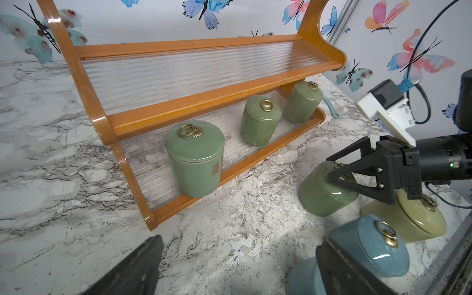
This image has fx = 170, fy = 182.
Q1. How far ahead of your fingertips is the sage green canister at (323, 198), counting only the way the gripper faces?
[a] 2 inches [b] 6 inches [c] 4 inches [d] 3 inches
A1. [b] 6 inches

Q2. From the fingertips, how far forward (along the gripper axis) is the blue-grey canister at (366, 237)?
[a] 6 inches [b] 4 inches [c] 10 inches
A2. [b] 4 inches

Q3. How far to the left or right of where the gripper is pointing is the blue-grey canister at (366, 237)?
[a] right 7 inches [b] left 7 inches
A3. [a] right 7 inches

Q4. does the tool need to go right to center on the sage green canister at (323, 198)
[a] No [b] Yes
A4. [b] Yes

